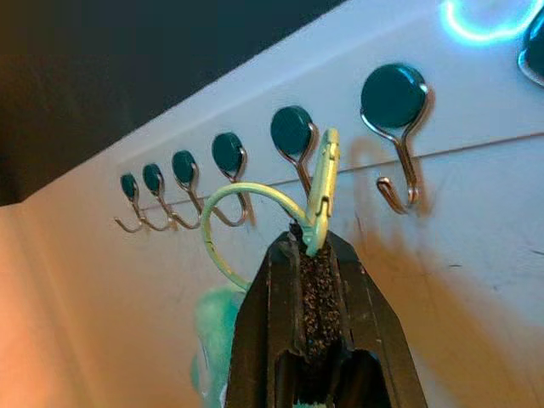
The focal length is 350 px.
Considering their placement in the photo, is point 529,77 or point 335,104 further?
point 335,104

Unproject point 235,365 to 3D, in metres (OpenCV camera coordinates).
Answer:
(-0.007, 0.032, 0.065)

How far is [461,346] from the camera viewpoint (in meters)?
0.111

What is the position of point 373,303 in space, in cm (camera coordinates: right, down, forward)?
(2.3, 2.3, 7.6)

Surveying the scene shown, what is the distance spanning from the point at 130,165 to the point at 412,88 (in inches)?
8.48

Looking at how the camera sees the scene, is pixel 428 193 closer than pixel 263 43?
Yes

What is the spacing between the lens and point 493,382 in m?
0.106

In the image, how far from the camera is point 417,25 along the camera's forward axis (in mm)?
93

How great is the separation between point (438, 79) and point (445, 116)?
1.0 cm

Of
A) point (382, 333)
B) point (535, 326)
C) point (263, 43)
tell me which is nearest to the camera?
point (382, 333)

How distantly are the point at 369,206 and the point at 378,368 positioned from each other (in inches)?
2.59

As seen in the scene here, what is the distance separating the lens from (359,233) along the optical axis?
0.420ft

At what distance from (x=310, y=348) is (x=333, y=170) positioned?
0.143 feet

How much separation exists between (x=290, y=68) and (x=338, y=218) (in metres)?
0.059

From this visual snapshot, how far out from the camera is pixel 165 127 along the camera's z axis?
8.06 inches

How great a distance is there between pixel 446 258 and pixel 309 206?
5.1 cm

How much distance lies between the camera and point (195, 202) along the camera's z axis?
0.199m

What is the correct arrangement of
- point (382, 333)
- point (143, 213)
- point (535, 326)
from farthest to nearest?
1. point (143, 213)
2. point (535, 326)
3. point (382, 333)

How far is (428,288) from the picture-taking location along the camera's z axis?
0.114 meters

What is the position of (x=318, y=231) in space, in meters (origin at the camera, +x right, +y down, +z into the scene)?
(0.011, 0.008, 0.086)

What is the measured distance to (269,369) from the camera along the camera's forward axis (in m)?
0.062

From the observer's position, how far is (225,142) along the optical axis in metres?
0.158

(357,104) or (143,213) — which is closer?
(357,104)
